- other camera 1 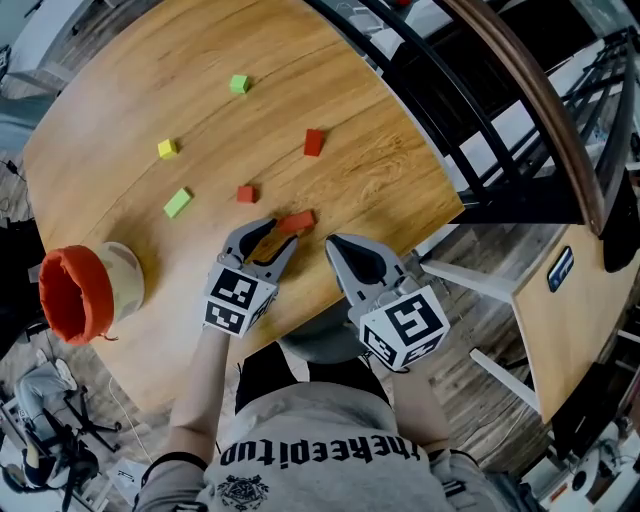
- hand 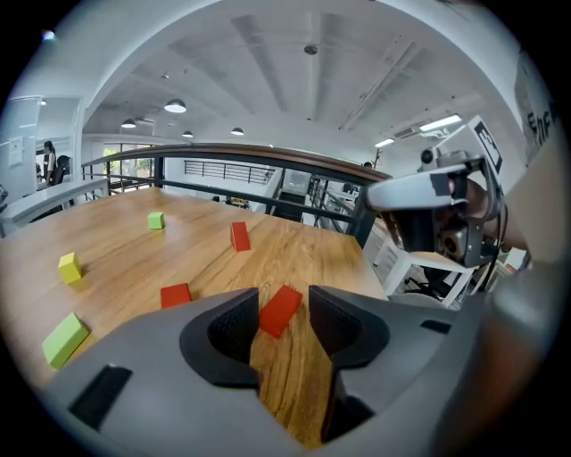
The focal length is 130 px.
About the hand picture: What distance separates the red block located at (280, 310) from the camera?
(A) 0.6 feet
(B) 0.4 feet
B
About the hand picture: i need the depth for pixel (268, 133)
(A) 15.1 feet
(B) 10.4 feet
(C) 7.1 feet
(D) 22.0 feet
A
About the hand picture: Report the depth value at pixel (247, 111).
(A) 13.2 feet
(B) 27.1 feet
A
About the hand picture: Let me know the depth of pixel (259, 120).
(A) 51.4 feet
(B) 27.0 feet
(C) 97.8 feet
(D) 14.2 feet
D
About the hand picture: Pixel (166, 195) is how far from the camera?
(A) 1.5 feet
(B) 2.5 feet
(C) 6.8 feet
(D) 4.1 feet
A
